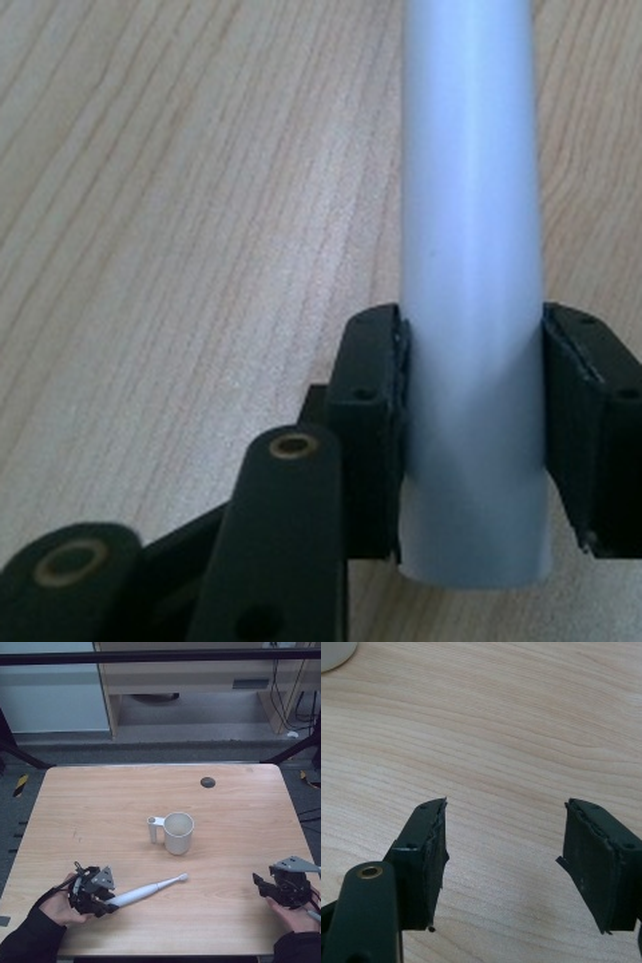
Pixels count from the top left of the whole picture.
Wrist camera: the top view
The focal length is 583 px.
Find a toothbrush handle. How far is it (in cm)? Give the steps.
Location: (472, 269)
Edge pixels: (401, 295), (541, 294)
Size in pixels = sqrt((541 - 401)^2 + (295 - 294)^2) = 140 px
True size ≈ 2.2 cm
Distance from the camera = focal length * true size / size in pixels = 583 * 2.2 / 140 = 9.2 cm
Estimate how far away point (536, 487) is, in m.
0.087
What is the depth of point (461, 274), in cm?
8.7
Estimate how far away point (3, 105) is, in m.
0.122
